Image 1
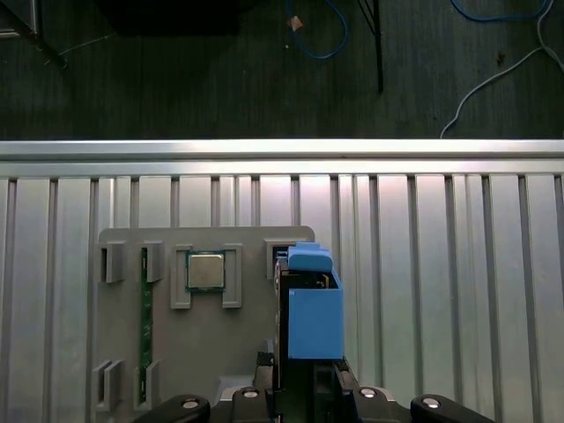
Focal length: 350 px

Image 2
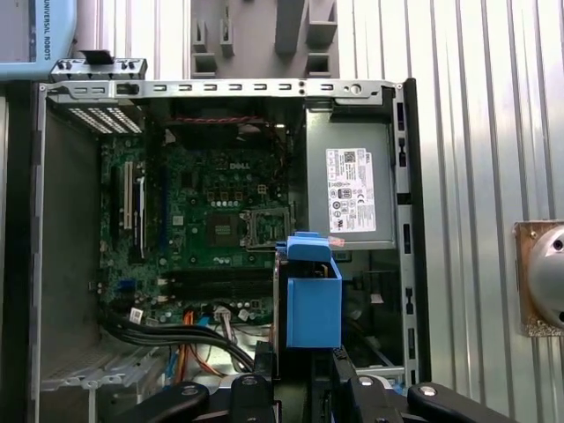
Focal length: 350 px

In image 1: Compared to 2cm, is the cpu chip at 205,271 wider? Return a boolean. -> True
